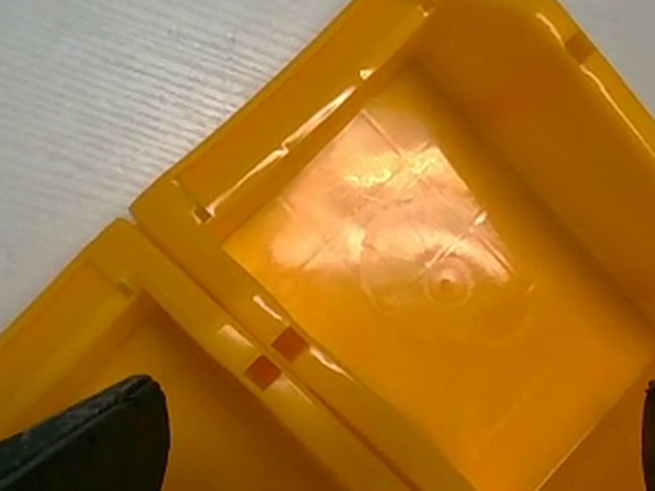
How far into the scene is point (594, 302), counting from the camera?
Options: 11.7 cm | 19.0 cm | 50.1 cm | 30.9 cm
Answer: 30.9 cm
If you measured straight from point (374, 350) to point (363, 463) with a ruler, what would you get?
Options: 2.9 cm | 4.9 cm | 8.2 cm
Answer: 8.2 cm
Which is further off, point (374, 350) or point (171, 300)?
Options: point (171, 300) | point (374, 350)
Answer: point (374, 350)
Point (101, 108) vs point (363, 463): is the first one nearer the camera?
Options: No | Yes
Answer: No
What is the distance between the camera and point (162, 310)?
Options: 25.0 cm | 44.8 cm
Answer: 25.0 cm
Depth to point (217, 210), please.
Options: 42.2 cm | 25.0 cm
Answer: 25.0 cm
